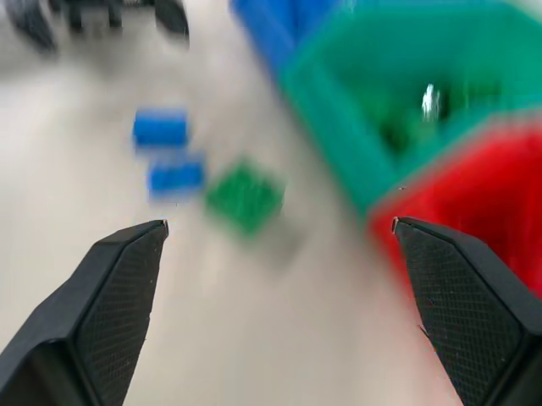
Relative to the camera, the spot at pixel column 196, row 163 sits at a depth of 20.4 centimeters.
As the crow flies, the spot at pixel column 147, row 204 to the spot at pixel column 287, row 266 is 8.8 centimeters.
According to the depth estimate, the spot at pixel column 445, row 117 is 25.2 centimeters from the camera.
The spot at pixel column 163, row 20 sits 22.0 centimeters from the camera.
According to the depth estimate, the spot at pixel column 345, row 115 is 19.2 centimeters from the camera.
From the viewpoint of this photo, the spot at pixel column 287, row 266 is 18.7 centimeters away.
